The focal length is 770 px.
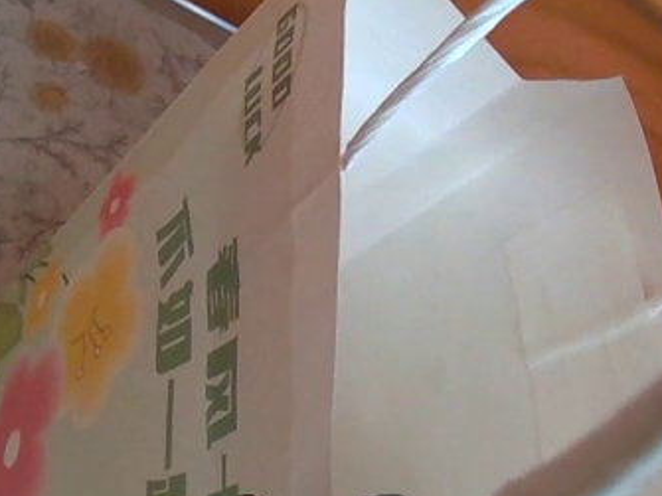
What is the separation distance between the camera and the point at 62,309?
0.781 feet

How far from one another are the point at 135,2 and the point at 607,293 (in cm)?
39.2

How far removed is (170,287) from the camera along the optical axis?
177 millimetres

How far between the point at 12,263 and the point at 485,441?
9.93 inches

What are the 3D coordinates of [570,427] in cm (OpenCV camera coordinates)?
(6.2, 4.6, 20.0)

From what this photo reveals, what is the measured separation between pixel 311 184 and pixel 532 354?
0.104 meters

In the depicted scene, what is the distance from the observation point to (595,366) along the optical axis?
197 millimetres

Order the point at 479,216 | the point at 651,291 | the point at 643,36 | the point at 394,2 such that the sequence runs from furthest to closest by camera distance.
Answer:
the point at 643,36
the point at 479,216
the point at 651,291
the point at 394,2

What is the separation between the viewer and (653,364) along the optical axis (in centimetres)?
18.6

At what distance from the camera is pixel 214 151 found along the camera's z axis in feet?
0.569

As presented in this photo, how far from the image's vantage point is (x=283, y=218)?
13.7 cm

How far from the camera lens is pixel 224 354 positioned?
0.474ft

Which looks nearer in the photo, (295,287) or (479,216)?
(295,287)

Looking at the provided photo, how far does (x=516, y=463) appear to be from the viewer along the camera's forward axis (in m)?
0.206

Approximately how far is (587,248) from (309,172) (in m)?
0.101

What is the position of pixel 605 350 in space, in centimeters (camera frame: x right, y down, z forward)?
(6.9, 2.6, 19.6)

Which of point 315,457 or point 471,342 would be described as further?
point 471,342

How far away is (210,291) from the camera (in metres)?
0.158

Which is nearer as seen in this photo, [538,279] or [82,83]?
[538,279]

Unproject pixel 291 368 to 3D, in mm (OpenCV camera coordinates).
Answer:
(-6, 19, 121)

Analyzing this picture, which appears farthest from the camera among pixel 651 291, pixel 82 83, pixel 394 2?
pixel 82 83

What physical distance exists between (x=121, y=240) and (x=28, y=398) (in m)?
0.066

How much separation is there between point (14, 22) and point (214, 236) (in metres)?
0.327
